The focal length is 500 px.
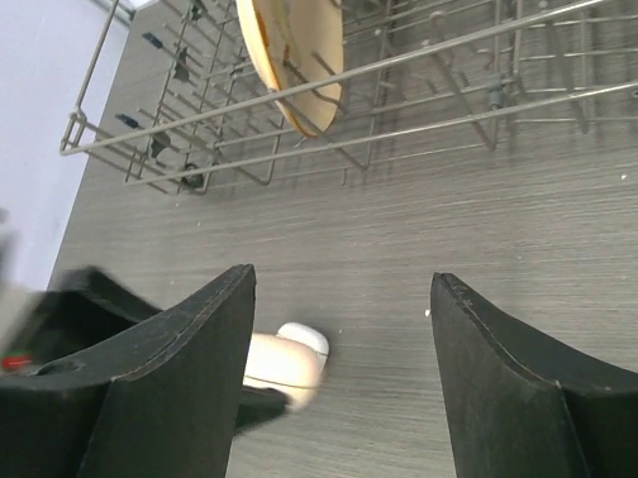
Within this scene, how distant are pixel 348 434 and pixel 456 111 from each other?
0.284m

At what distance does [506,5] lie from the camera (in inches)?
16.71

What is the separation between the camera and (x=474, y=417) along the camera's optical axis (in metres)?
0.100

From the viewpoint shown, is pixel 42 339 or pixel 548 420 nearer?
pixel 548 420

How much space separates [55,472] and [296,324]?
377 millimetres

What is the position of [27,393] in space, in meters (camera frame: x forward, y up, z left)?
(0.049, -0.015, 0.028)

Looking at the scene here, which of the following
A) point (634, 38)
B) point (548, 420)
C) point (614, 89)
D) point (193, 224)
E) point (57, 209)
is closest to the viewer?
point (548, 420)

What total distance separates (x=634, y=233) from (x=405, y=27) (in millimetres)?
291

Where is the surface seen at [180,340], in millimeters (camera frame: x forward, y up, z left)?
(93, -19, 25)

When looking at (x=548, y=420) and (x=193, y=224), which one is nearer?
(x=548, y=420)

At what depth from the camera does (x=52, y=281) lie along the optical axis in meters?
0.730

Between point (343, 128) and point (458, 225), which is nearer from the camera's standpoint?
point (458, 225)

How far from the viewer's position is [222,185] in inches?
22.62

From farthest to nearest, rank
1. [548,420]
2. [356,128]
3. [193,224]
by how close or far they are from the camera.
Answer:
[193,224], [356,128], [548,420]

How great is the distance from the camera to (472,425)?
0.329 ft

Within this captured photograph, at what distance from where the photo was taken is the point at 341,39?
1.515ft

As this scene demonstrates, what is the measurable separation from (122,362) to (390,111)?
0.420m

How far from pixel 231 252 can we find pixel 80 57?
0.549 metres

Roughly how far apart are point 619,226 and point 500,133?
121 millimetres

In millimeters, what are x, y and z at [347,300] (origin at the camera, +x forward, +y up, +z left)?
(429, -53, -25)

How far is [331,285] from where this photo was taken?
0.444 m

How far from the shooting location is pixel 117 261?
0.644 meters

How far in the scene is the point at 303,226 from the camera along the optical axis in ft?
1.588
